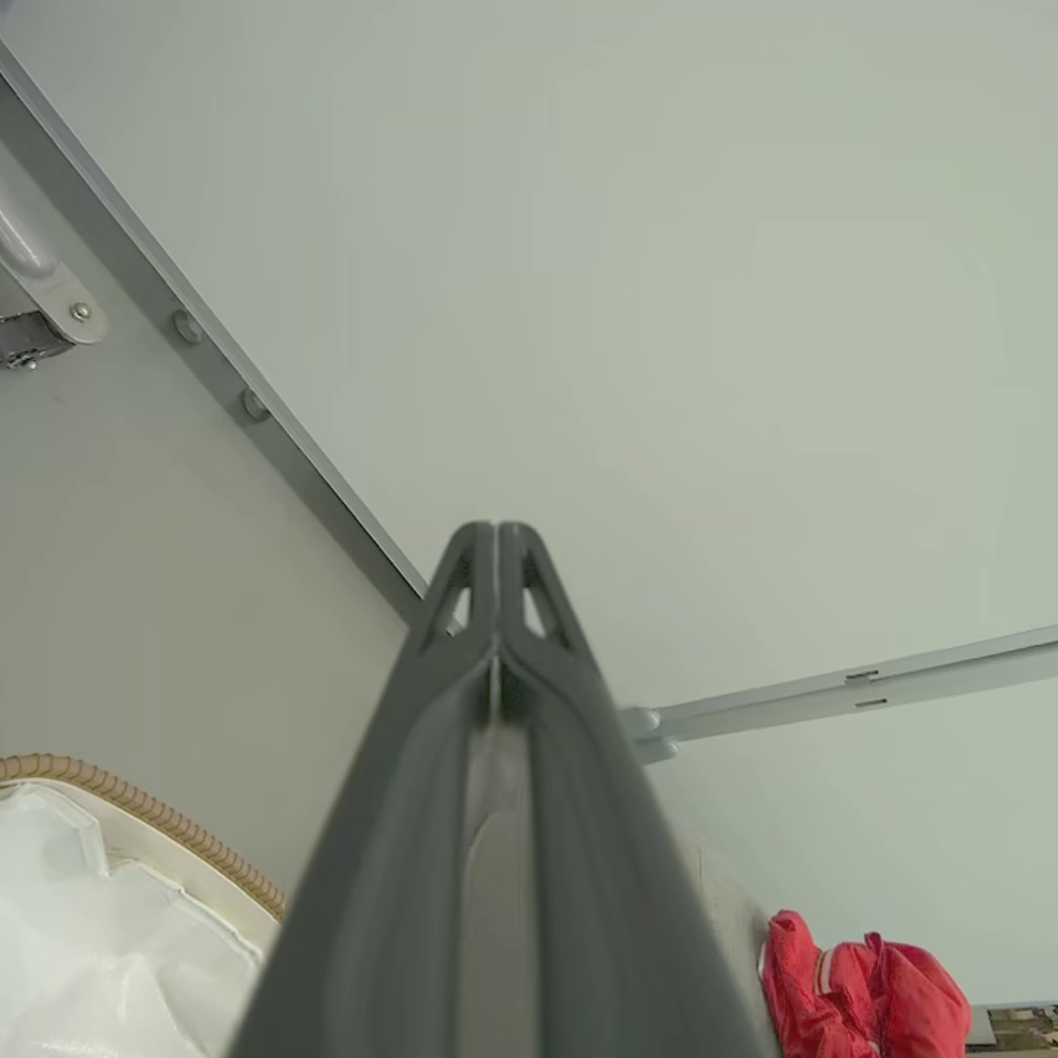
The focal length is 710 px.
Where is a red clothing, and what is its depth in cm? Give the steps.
Pixel: (867, 1001)
Edge pixels: (763, 984), (955, 984)
Size in the image = 955 − 763 = 192 px
Actual size ≈ 15.6 cm
Distance = focal length × actual size / size in the image = 710 × 15.6 / 192 = 57.7 cm
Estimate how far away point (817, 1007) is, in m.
0.54
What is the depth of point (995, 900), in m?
1.06
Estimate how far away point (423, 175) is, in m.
0.55
